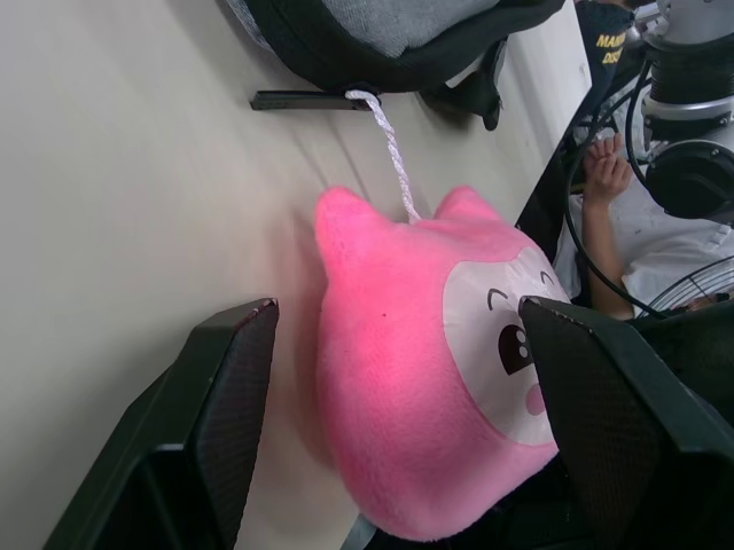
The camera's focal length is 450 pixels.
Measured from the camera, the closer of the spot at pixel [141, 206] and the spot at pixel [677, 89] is the spot at pixel [141, 206].
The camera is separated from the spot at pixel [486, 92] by 24 centimeters.
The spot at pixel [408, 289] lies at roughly 10 centimeters from the camera.
